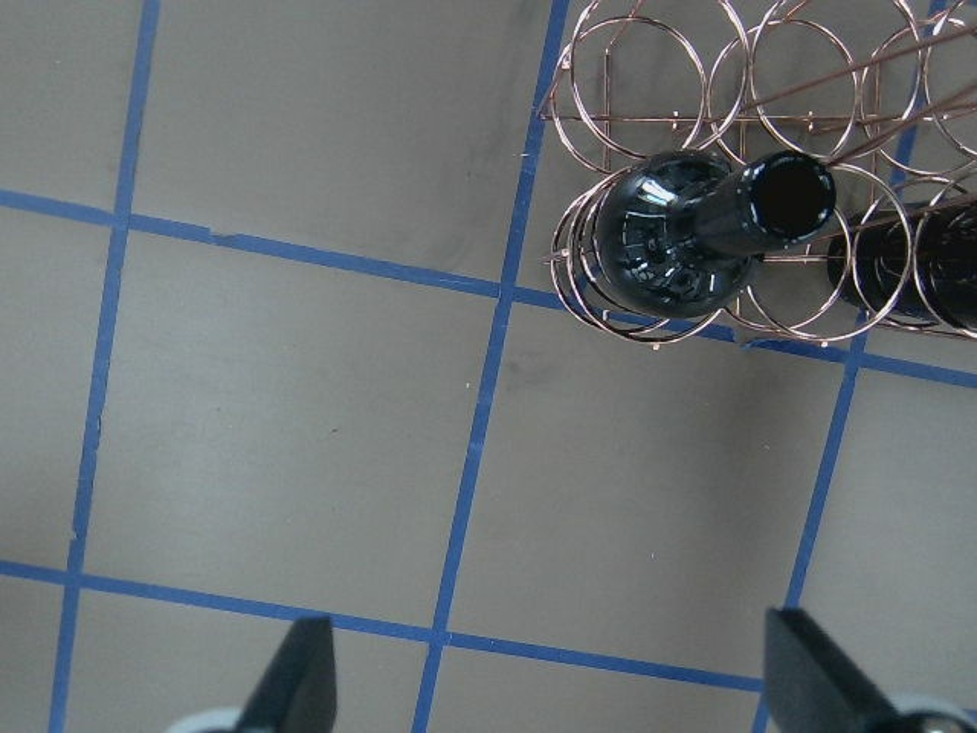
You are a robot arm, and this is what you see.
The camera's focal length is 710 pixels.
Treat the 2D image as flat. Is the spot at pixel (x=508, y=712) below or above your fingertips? below
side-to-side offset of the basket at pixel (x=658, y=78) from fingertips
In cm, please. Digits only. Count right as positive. 9.1
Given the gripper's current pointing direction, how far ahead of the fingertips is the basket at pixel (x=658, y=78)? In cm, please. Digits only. 30.1
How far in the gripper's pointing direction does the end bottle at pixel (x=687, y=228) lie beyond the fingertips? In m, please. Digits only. 0.113
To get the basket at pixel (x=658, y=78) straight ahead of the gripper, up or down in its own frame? up
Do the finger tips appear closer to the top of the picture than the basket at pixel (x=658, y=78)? no
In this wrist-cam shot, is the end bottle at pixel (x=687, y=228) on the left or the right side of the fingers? right
